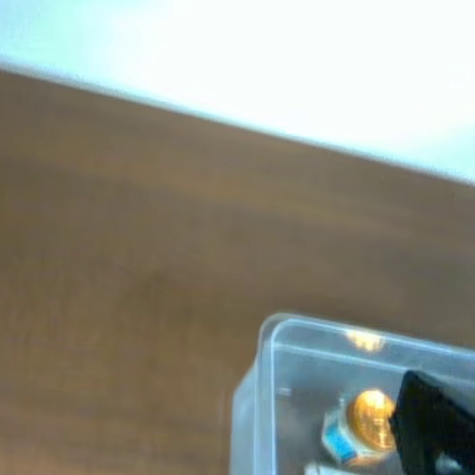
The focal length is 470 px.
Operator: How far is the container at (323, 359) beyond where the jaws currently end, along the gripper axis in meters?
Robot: approximately 0.19 m
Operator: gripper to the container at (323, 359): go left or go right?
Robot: right
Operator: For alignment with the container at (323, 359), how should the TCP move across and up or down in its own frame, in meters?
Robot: right: 0.11 m, down: 0.16 m
